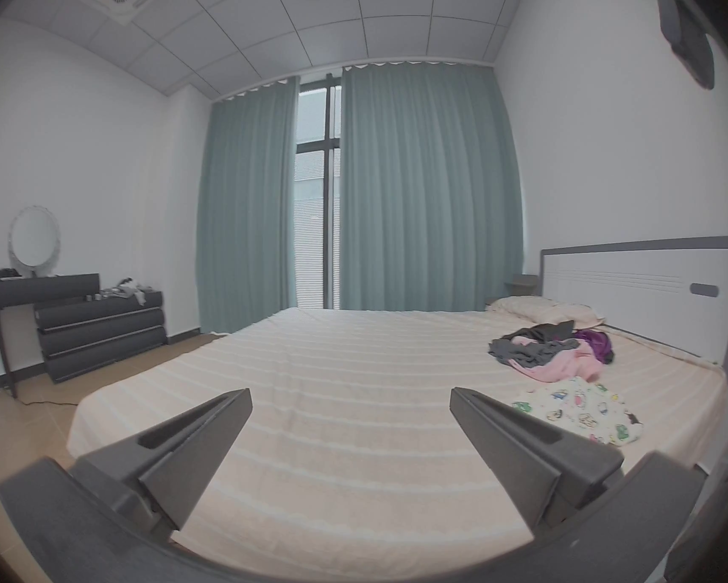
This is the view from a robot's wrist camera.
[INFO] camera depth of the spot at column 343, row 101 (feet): 5.7
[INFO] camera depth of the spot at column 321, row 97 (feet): 6.1
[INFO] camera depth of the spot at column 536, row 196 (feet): 4.8
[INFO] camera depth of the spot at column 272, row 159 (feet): 6.1
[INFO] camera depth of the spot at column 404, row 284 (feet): 6.1
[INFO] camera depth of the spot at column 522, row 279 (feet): 5.6
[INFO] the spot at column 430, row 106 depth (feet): 5.4
